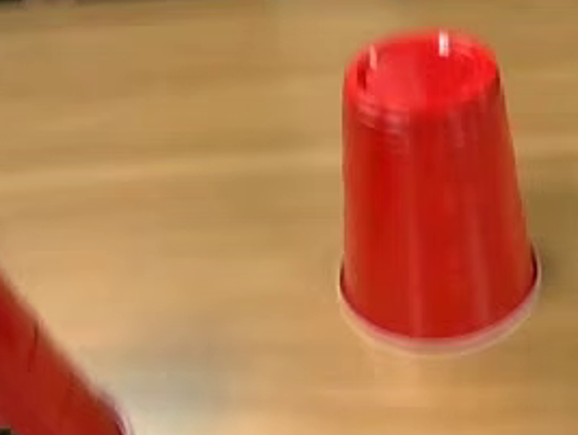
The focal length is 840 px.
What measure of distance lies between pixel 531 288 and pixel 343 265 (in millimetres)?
88

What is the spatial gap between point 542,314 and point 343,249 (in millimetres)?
96

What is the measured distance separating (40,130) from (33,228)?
0.099 meters

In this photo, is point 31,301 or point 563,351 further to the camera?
point 31,301

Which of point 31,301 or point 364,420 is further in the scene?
point 31,301

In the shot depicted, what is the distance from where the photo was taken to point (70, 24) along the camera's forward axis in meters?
0.675

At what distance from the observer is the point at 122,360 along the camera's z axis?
401 mm

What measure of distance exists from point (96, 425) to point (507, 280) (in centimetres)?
17.5

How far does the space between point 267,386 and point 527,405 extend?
111 mm

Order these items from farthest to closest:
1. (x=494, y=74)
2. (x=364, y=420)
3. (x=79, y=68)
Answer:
(x=79, y=68) > (x=364, y=420) > (x=494, y=74)

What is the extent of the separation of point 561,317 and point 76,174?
296 mm

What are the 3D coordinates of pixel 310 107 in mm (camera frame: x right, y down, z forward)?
(15, -70, 532)

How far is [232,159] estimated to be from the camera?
0.504 metres

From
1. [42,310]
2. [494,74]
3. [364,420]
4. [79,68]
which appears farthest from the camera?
[79,68]

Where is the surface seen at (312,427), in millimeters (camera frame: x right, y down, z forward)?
(11, 86, 353)

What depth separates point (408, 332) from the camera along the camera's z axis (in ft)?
1.214

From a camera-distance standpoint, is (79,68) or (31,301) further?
(79,68)

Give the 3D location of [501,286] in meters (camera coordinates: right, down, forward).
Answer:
(0.093, 0.030, 0.359)

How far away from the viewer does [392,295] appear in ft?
1.191

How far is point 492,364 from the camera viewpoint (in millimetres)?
356

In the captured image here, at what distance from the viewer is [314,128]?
514 mm

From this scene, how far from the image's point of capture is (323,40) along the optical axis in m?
0.595

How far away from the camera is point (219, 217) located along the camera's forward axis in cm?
46.6
